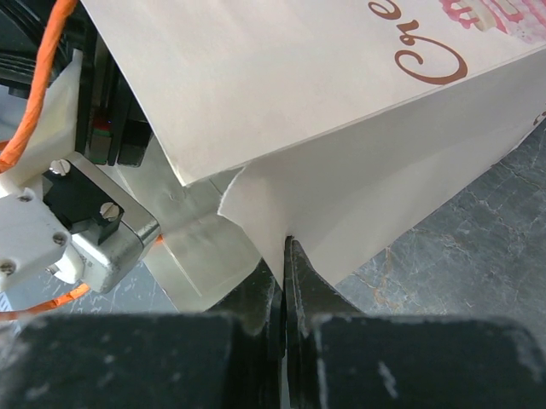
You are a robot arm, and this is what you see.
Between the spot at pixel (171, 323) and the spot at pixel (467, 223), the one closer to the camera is the spot at pixel (171, 323).
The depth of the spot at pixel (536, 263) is 269 mm.
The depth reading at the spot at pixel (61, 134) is 161 mm.
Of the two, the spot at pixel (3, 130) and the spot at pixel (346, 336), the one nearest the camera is the spot at pixel (346, 336).
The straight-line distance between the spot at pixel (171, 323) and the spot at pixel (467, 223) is 310 mm.
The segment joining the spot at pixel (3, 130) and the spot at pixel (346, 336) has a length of 821 mm.
